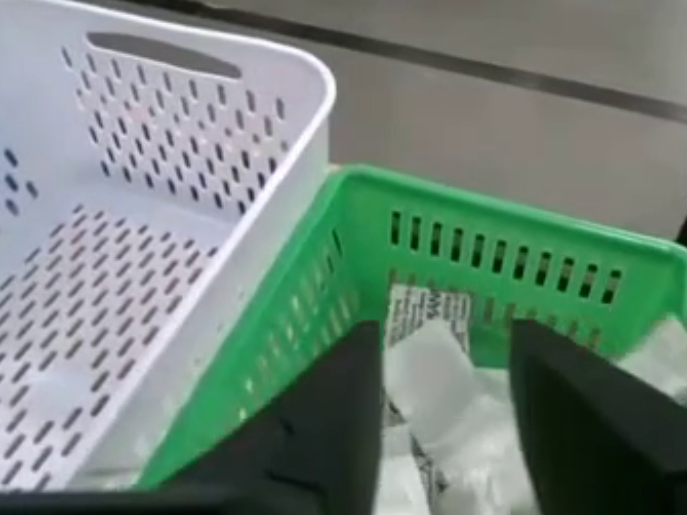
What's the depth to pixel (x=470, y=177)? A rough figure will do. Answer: Approximately 155 cm.
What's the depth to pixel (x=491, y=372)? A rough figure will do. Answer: Approximately 22 cm.
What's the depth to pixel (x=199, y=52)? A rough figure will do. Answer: Approximately 22 cm.
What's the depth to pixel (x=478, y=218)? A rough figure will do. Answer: Approximately 20 cm.
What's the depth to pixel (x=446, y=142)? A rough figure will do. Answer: Approximately 163 cm.
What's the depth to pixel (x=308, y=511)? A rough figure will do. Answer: Approximately 5 cm.
